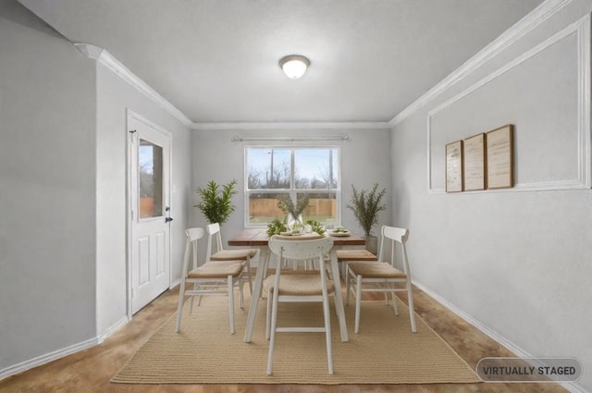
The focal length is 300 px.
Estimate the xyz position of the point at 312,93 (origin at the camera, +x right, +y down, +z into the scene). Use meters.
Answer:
(0.20, -1.25, 3.66)

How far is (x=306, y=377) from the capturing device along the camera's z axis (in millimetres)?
1966

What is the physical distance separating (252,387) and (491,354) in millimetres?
1784

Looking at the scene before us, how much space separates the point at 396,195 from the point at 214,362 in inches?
146

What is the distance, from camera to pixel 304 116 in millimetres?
4621

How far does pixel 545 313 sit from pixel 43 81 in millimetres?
3876

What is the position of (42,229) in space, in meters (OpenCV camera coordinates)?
(-1.84, 0.24, 2.17)

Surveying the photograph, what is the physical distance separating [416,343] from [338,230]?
1168 mm

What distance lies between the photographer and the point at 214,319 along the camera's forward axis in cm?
292

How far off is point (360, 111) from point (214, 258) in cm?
291

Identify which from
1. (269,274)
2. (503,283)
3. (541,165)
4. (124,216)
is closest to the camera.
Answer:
(541,165)

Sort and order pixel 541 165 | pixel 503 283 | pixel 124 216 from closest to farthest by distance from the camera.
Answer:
pixel 541 165
pixel 503 283
pixel 124 216

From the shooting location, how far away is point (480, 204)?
2695 millimetres

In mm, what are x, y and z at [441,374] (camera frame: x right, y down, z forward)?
(969, 1182, 1996)

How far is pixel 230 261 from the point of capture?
325 cm

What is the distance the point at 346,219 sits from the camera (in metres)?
5.03

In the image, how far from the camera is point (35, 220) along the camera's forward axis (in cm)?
214

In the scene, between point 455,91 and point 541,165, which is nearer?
point 541,165

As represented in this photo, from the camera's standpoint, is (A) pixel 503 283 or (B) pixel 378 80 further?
(B) pixel 378 80

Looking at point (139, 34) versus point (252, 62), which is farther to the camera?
point (252, 62)

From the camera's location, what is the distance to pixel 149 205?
11.5 ft

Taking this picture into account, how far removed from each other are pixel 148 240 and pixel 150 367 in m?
1.64

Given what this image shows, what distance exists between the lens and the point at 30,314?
6.93ft
